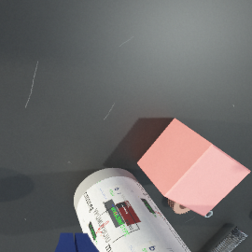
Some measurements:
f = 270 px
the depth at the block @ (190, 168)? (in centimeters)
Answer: About 22.3 centimeters.
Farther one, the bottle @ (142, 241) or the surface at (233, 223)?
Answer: I think the surface at (233, 223).
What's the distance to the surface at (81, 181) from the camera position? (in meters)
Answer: 0.254 meters.
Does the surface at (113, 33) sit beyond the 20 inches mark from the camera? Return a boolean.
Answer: false
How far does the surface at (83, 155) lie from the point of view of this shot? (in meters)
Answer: Somewhere near 0.243 meters.
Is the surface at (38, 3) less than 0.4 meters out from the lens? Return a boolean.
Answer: true
